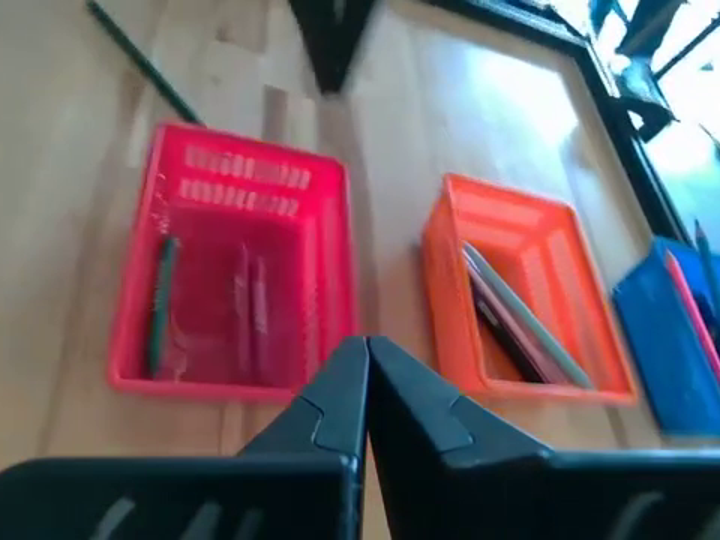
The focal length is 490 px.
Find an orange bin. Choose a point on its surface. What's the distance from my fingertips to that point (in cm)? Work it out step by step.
Where the fingertips would meet: at (372, 353), depth: about 10.9 cm
Orange bin: at (519, 227), depth: about 37.2 cm
Ahead = object depth - fingertip depth = 37.2 - 10.9 = 26.3 cm
Right of the fingertips: about 13.9 cm
Down from the fingertips: about -5.2 cm
Distance = sqrt(ahead^2 + right^2 + down^2) = sqrt(26.3^2 + 13.9^2 + (-5.2)^2) = 30.2 cm
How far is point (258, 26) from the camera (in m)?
0.43
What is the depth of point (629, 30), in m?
2.52
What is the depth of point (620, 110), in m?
0.56
